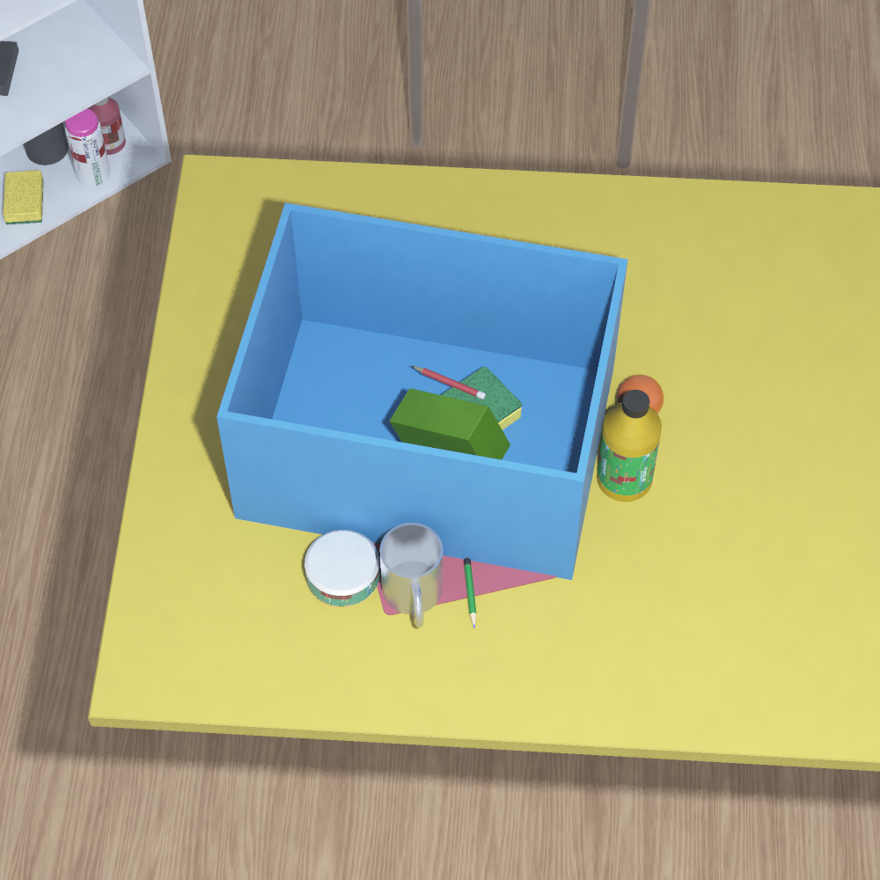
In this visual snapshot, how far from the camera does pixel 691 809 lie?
2951 mm

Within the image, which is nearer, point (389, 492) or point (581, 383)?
point (389, 492)

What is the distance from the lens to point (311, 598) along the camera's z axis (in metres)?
2.256

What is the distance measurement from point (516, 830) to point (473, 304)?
94.1 cm

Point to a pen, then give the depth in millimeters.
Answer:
[451,382], 2365 millimeters

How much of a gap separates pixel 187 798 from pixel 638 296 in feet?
3.503

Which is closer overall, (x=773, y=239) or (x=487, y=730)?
(x=487, y=730)

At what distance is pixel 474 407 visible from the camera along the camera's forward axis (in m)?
2.229

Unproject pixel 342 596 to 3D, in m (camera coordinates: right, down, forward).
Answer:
(-0.109, 0.176, 2.221)

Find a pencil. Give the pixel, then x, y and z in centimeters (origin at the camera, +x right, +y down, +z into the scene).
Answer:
(470, 590), at (3.5, 17.1, 225.0)

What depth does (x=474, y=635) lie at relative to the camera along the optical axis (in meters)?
2.230

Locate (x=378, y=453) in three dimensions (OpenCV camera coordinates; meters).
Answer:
(-0.066, 0.015, 2.120)

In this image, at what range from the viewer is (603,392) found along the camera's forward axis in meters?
2.199

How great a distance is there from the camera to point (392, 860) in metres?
2.910

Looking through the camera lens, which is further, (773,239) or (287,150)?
(287,150)

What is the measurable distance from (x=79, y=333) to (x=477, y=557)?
4.464 feet

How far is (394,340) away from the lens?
2.443 m

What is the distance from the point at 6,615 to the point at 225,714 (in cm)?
104.6

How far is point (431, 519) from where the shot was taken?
2.217 meters
